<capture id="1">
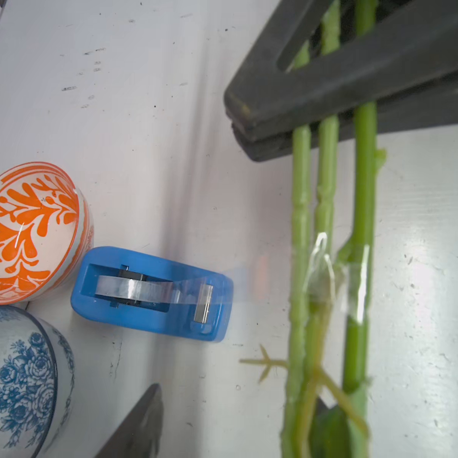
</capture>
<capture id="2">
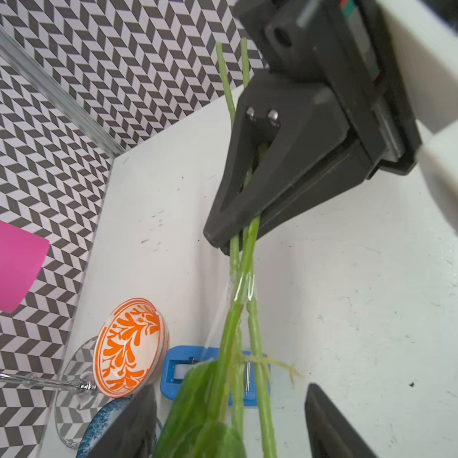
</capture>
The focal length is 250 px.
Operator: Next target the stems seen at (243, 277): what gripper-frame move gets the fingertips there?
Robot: To land the fingertips on the stems seen at (243, 277), translate the gripper 1.0 centimeters right, 2.5 centimeters up and 3.3 centimeters forward.
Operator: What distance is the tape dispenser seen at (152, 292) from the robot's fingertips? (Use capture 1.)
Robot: The gap between the jaw tips and the tape dispenser seen at (152, 292) is about 10.8 centimeters.
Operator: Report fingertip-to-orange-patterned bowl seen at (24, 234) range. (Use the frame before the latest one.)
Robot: The distance from the fingertips to the orange-patterned bowl seen at (24, 234) is 24.8 centimeters.
